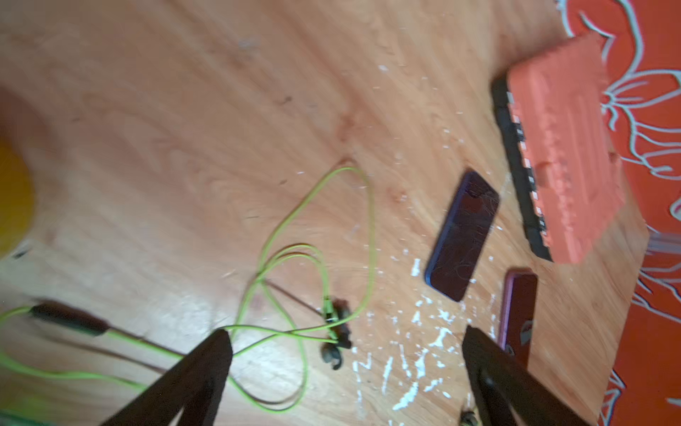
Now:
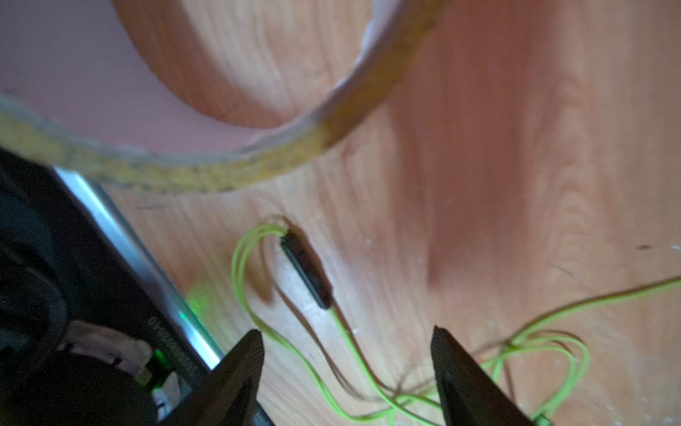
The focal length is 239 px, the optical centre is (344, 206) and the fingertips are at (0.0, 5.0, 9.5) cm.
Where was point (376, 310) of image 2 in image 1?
[149, 312]
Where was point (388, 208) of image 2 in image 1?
[105, 251]
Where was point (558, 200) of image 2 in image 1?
[209, 189]
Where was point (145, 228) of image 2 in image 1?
out of view
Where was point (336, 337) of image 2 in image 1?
[133, 348]
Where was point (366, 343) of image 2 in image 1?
[160, 337]
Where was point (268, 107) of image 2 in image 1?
out of view
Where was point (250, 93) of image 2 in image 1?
out of view
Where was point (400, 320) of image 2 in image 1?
[172, 307]
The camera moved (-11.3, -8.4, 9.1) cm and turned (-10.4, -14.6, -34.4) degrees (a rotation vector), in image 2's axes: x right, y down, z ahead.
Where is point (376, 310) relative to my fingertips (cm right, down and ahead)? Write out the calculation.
In image 1: (149, 312)
Lens distortion: small
With the camera's turn undone = (149, 312) rotated by (10.4, 14.6, 34.4) degrees = (226, 165)
Disparity in x = 226 - 376 = -150 px
Pixels from centre = 226 - 344 = -118 px
Depth = (focal length * move right - pixels from centre * move ahead) / disparity = (239 * (-11.3) - (-118) * 9.1) / (-150) = (-2700.7 - (-1073.8)) / (-150) = -1626.9 / (-150) = 10.8 cm
Right of the camera: about 1.5 cm
Down from the camera: about 4.5 cm
Offset = (right, down, depth) - fingertips = (1.5, 4.5, 10.8) - (0.0, 5.0, 9.5) = (1.5, -0.5, 1.3) cm
Would closing now pinch that exact spot? maybe
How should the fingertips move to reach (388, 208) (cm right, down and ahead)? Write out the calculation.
In image 1: (105, 251)
Lens distortion: small
With the camera's turn undone = (105, 251) rotated by (10.4, 14.6, 34.4) degrees = (221, 101)
Disparity in x = 221 - 388 = -167 px
Pixels from centre = 221 - 344 = -123 px
Depth = (focal length * move right - pixels from centre * move ahead) / disparity = (239 * (-11.3) - (-123) * 9.1) / (-167) = (-2700.7 - (-1119.3)) / (-167) = -1581.4 / (-167) = 9.5 cm
Right of the camera = (x - centre x) * depth / focal length = (388 - 344) * 9.5 / 239 = 1.7 cm
Down from the camera = (y - centre y) * depth / focal length = (208 - 206) * 9.5 / 239 = 0.1 cm
Offset = (right, down, depth) - fingertips = (1.7, 0.1, 9.5) - (0.0, 5.0, 9.5) = (1.7, -4.9, 0.0) cm
Would closing now pinch that exact spot? no
